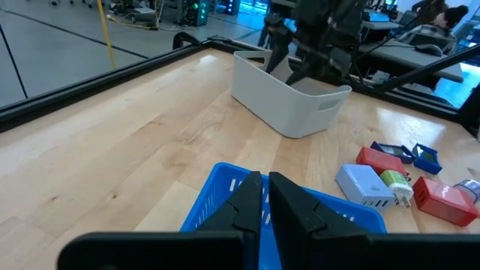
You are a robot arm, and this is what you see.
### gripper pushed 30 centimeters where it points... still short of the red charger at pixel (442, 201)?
no

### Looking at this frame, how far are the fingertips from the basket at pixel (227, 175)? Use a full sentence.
The Euclidean distance from the gripper fingertips to the basket at pixel (227, 175) is 12.9 centimeters.

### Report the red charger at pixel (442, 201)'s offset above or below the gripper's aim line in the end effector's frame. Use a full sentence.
Measured in the wrist cam image, the red charger at pixel (442, 201)'s vertical distance from the end effector's aim line is 12.7 centimeters down.

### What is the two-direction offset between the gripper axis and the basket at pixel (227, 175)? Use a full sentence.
The sideways and vertical offset from the gripper's axis to the basket at pixel (227, 175) is 2.4 centimeters left and 6.0 centimeters down.

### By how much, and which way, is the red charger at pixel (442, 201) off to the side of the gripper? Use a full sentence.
The lateral move that lines the hand up with the red charger at pixel (442, 201) is 24.7 centimeters right.

